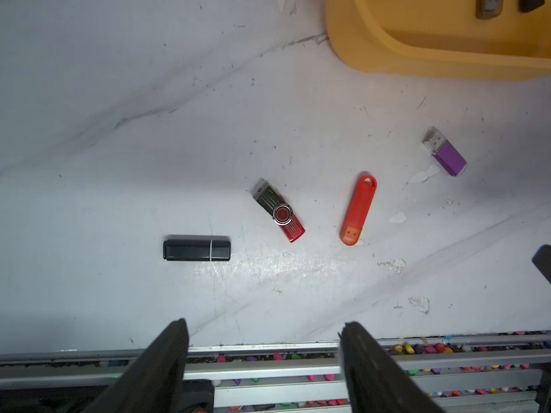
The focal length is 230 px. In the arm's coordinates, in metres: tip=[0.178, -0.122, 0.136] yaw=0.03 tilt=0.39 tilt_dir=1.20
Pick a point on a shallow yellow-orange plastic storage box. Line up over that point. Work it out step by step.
Shallow yellow-orange plastic storage box: at (423, 38)
Where the gripper would land: (249, 246)
Offset right in the picture ≈ 0.157 m
Offset up in the picture ≈ 0.174 m
Picture right, in the arm's axes = (cos(yaw), sin(yaw)) = (cos(0.03), sin(0.03)) = (1.000, 0.030)
Picture up, in the arm's axes = (-sin(yaw), cos(yaw)) = (-0.030, 1.000)
Move = offset right × picture right + offset up × picture up = 0.157 × (1.000, 0.030) + 0.174 × (-0.030, 1.000) = (0.152, 0.179) m
New position = tip + move = (0.178, -0.122) + (0.152, 0.179) = (0.330, 0.057) m
Distance to move = √(0.152² + 0.179²) = 0.235 m
Already lined up (within 0.02 m)? 0.235 ≥ 0.02, so no
